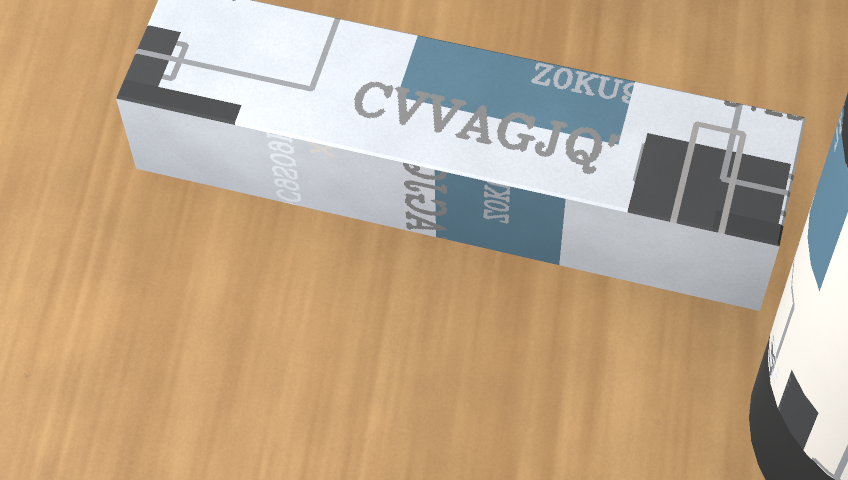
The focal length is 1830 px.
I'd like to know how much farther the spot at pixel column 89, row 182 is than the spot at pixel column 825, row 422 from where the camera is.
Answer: Close to 116 millimetres.
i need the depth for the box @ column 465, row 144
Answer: Depth: 550 millimetres.
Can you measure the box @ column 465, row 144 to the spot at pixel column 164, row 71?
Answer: The distance is about 97 millimetres.
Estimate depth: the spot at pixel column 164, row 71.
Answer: 566 millimetres from the camera.
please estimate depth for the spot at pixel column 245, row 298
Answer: 573 millimetres, roughly.
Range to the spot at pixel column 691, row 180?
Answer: It's roughly 542 millimetres from the lens.
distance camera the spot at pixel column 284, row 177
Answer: Looks like 575 millimetres.
